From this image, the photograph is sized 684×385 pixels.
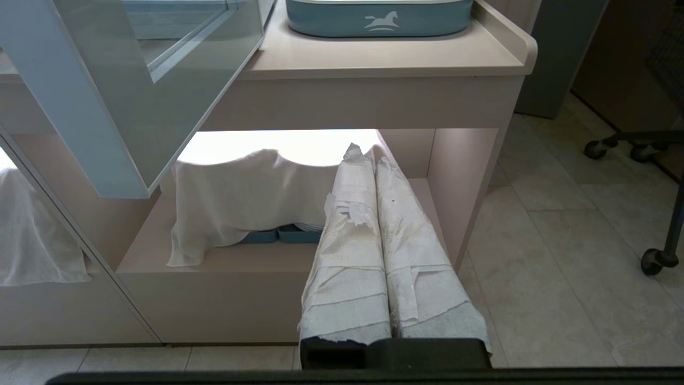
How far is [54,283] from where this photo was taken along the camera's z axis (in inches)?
34.20

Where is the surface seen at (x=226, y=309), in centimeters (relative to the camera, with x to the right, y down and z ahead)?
(-32.2, 32.2, 95.3)

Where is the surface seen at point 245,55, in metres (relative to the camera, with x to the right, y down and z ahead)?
(-0.138, -0.191, 0.488)

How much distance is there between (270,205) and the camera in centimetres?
81.4

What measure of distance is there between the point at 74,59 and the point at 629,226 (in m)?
1.873

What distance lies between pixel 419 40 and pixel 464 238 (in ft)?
1.373

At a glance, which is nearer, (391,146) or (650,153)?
(391,146)

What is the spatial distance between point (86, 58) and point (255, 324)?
36.85 inches

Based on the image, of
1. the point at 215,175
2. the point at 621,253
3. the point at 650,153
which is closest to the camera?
the point at 215,175

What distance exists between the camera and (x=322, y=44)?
582mm

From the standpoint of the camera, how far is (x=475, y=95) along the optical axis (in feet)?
1.779

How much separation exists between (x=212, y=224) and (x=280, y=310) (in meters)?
0.308

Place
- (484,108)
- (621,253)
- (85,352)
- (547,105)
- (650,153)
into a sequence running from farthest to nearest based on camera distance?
(547,105) > (650,153) > (621,253) > (85,352) > (484,108)

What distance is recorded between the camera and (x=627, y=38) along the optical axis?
72.97 inches

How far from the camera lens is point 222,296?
91.3 cm

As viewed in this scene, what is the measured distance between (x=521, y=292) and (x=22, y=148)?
4.685 feet

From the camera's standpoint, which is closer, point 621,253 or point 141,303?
point 141,303

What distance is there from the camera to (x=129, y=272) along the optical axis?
2.784 feet

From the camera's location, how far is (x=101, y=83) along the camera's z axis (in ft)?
0.696

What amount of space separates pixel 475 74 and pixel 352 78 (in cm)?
17.9

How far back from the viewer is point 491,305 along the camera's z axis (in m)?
1.208

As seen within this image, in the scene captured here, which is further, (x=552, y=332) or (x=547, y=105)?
(x=547, y=105)

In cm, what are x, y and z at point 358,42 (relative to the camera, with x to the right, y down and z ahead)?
(2.4, -25.0, 58.4)
